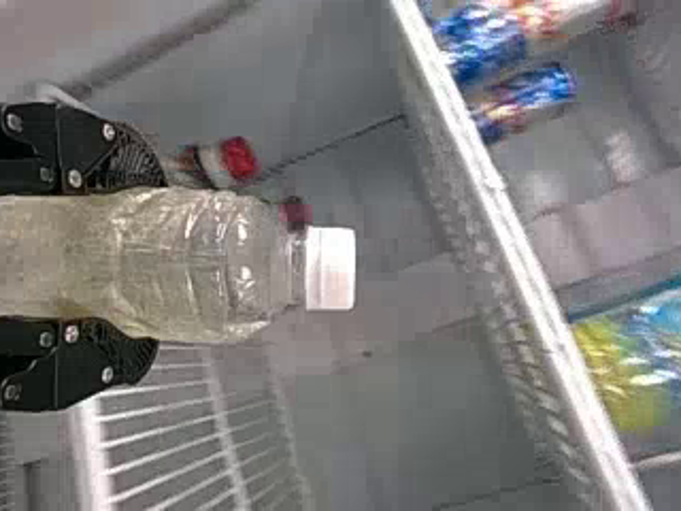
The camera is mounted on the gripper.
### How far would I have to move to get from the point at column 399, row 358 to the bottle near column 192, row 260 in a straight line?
approximately 48.4 centimetres

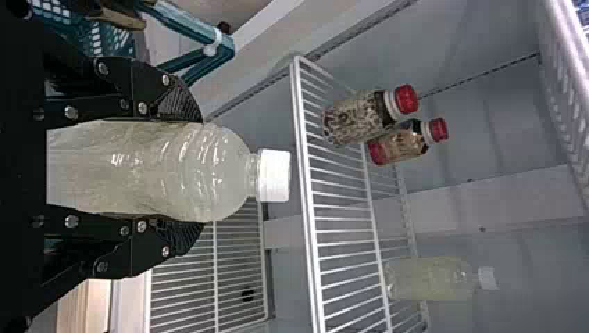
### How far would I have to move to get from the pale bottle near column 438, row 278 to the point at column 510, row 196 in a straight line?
approximately 21.7 centimetres

